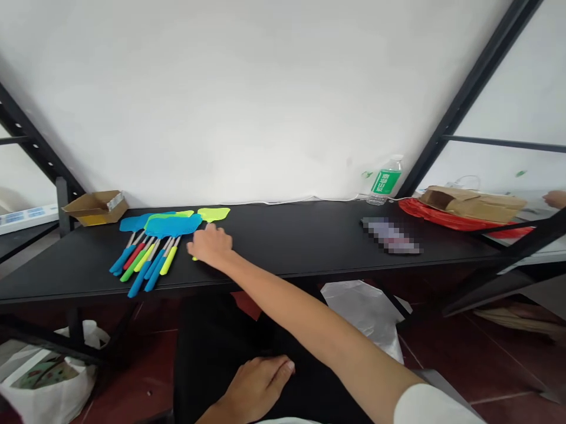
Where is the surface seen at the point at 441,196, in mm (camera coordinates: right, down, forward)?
(537, -69, 696)

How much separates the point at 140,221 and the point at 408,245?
751mm

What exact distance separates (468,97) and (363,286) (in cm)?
120.1

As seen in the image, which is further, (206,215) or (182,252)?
(206,215)

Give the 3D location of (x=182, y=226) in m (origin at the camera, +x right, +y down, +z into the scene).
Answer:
(-0.287, 0.055, 0.510)

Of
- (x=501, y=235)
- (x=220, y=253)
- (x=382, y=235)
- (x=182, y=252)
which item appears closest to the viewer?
(x=220, y=253)

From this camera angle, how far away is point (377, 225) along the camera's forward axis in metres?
0.534

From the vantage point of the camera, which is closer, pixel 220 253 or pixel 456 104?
pixel 220 253

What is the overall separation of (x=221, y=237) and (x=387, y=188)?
60.0 centimetres

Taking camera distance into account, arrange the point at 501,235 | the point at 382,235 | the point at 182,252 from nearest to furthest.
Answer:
the point at 182,252, the point at 382,235, the point at 501,235

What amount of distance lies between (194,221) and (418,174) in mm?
817

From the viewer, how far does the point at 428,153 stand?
0.685 m

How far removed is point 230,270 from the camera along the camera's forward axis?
0.320 meters

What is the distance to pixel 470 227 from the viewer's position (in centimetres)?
57.9

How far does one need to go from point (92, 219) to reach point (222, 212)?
36.9 centimetres

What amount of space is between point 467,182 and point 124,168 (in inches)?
47.57

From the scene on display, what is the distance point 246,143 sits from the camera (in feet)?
1.979

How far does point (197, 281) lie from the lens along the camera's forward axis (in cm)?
36.2

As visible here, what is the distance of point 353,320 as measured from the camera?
947 millimetres

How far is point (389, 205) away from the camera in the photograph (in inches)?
29.66

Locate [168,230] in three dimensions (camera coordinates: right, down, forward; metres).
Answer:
(-0.314, 0.066, 0.487)

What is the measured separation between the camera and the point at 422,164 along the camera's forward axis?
2.353 feet
